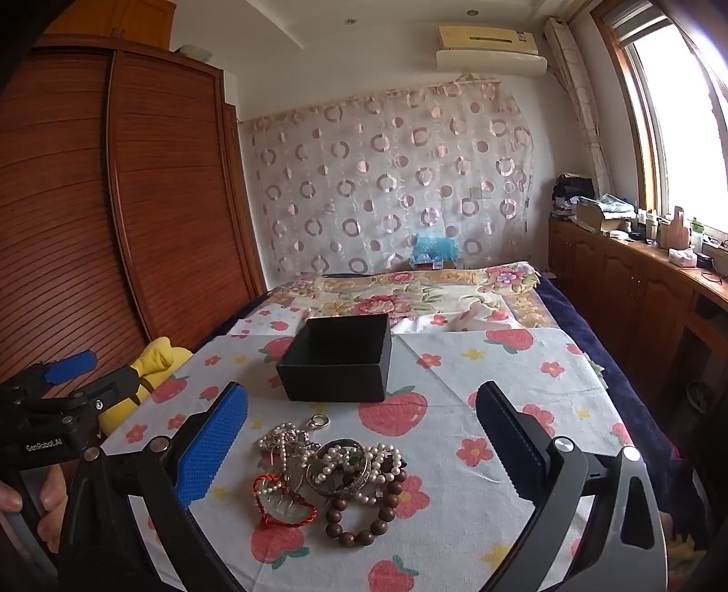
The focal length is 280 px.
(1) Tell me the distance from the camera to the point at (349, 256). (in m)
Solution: 2.29 m
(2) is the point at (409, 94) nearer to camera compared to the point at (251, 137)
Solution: Yes
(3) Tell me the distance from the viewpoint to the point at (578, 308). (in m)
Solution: 1.47 m
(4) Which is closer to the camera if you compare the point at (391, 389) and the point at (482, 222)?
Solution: The point at (391, 389)
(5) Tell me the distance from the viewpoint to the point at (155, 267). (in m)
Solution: 0.83 m
